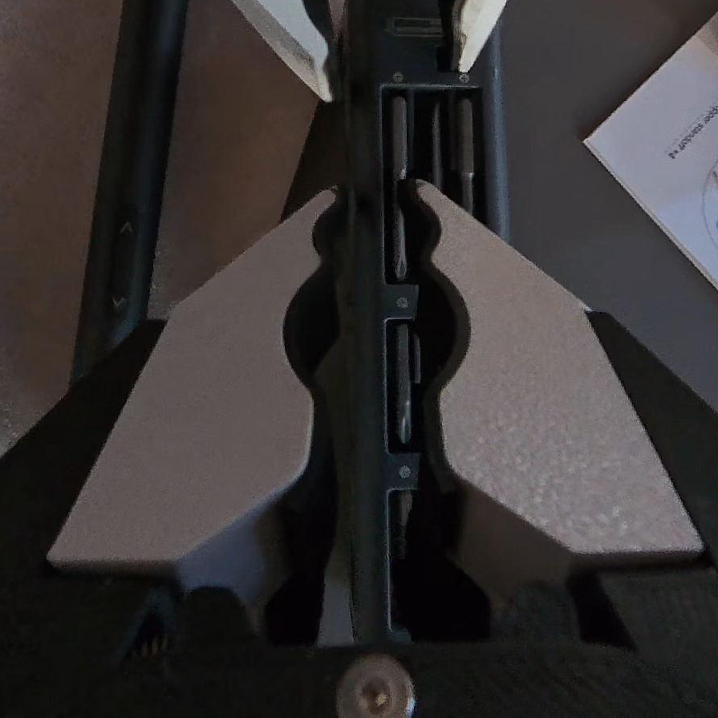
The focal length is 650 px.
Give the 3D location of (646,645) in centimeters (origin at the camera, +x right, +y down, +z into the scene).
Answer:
(2.5, 2.4, 6.1)

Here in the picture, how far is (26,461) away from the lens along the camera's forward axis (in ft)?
0.259

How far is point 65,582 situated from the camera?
68mm

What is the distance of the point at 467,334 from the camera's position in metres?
0.092

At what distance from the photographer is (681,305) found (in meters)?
0.199

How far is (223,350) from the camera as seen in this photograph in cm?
9.1

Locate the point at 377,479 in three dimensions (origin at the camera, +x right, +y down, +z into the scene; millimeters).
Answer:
(5, 26, 157)

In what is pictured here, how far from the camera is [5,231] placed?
178 mm

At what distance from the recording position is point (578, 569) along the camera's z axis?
0.220ft

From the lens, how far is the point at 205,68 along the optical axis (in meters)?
0.178

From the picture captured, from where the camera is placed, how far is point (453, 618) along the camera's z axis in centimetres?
16.1
